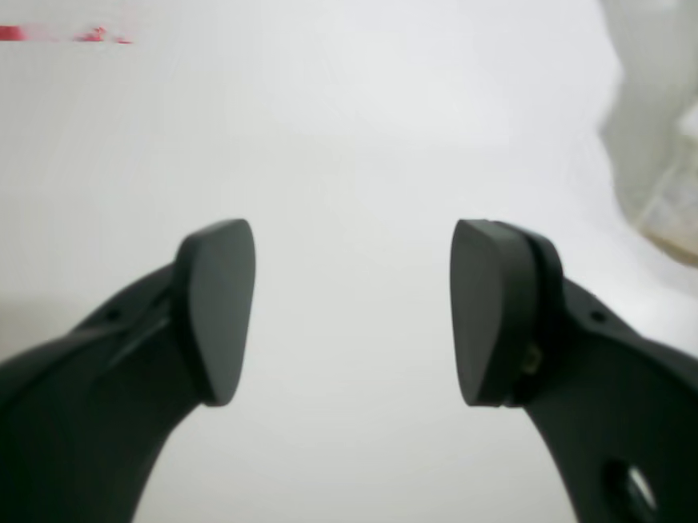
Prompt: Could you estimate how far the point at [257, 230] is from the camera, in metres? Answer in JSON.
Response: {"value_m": 0.221}

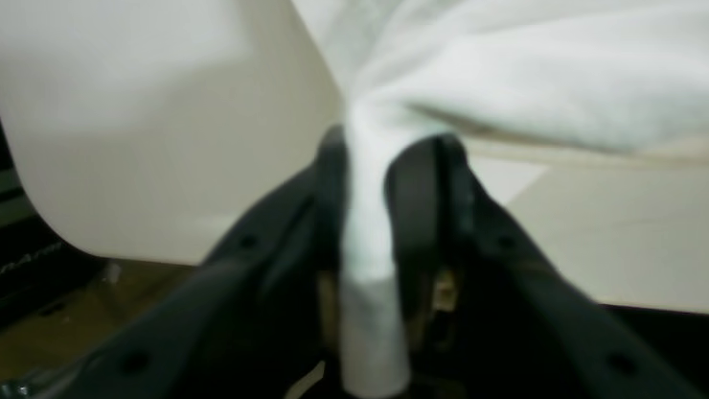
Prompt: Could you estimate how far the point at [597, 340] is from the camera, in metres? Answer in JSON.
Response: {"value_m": 0.064}

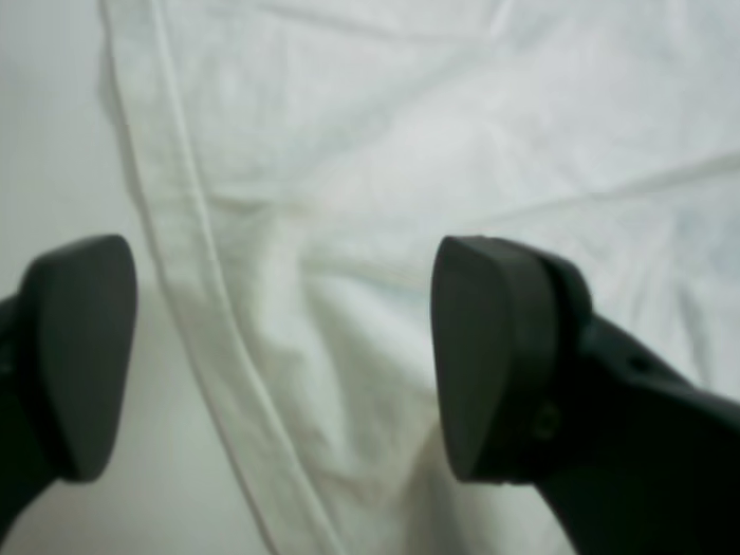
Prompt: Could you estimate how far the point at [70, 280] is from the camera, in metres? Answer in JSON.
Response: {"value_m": 0.084}

